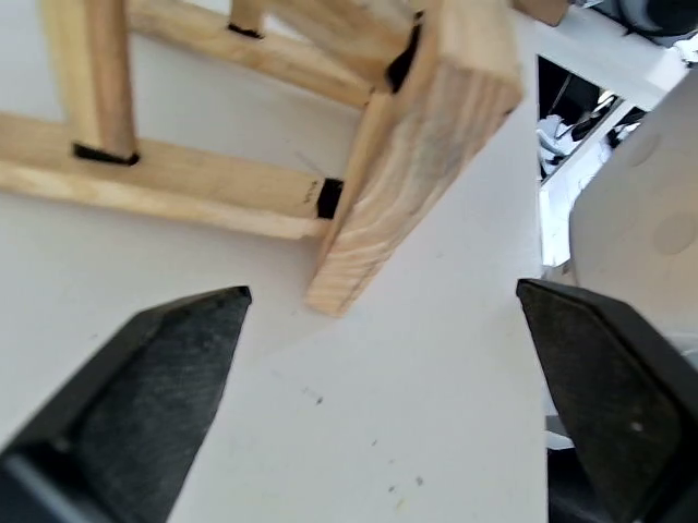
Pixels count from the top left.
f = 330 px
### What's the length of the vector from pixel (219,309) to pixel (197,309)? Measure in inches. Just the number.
0.4

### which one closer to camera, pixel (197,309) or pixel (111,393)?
pixel (111,393)

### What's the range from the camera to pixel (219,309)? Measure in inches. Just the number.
3.3

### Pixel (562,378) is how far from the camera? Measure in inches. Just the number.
3.1

